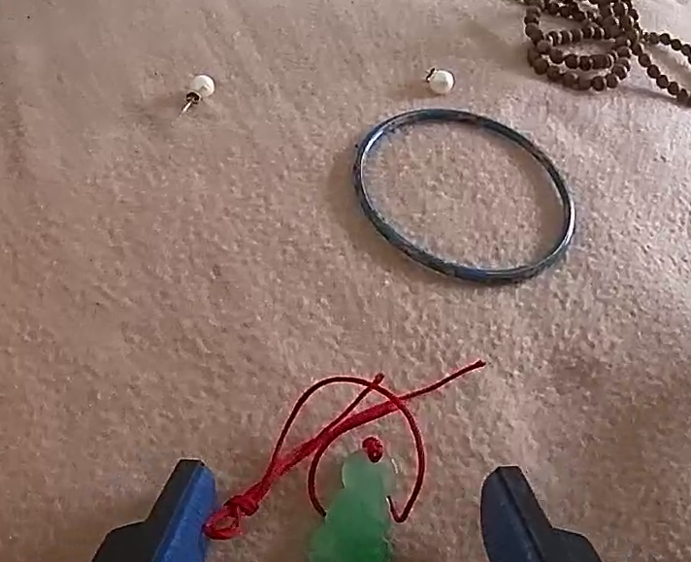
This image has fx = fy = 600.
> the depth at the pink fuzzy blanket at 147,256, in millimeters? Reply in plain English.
Measured from the camera, the pink fuzzy blanket at 147,256 is 157 millimeters away.
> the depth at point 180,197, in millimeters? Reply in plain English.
Measured from the camera, point 180,197 is 170 millimeters away.
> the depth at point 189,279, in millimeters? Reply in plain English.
Measured from the camera, point 189,279 is 154 millimeters away.
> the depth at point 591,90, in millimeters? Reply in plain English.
Measured from the camera, point 591,90 is 227 millimeters away.
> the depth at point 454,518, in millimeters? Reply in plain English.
Measured from the camera, point 454,518 is 125 millimeters away.
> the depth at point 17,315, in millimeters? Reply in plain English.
Measured from the camera, point 17,315 is 142 millimeters away.
